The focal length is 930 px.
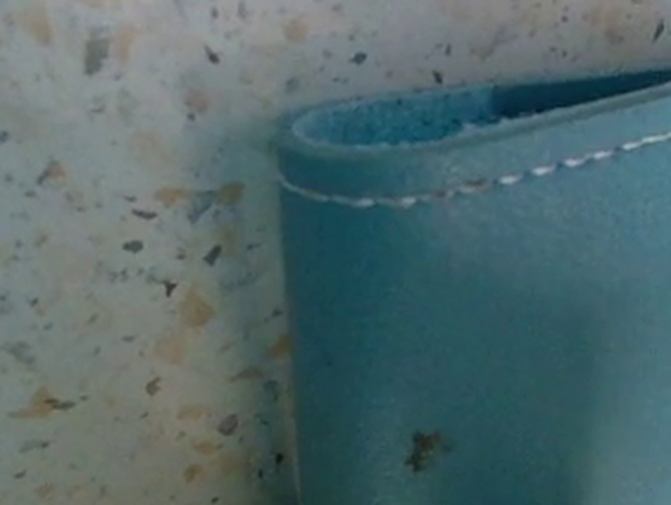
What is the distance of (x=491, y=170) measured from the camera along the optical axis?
0.07 meters

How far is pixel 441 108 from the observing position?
8.2 centimetres

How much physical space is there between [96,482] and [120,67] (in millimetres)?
35

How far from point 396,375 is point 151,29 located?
0.03 m

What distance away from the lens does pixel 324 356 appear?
71 mm

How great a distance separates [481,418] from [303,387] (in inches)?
0.58

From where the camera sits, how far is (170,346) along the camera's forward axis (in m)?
0.08

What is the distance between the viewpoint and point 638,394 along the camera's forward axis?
0.273ft

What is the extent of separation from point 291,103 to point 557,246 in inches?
0.97

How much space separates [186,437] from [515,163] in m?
0.04

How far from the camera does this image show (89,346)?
7.7 centimetres

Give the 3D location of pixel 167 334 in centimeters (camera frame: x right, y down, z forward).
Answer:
(-1.4, 0.7, 7.9)

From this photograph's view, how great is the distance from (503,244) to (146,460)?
1.46 inches

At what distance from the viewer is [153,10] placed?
0.229 feet

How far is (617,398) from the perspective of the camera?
0.08 m

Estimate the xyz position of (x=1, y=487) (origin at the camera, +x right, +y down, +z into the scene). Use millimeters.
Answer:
(-27, 19, 77)

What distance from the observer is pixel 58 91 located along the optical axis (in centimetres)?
6.9

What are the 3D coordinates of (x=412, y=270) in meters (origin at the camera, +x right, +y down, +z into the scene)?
(0.006, 0.001, 0.067)
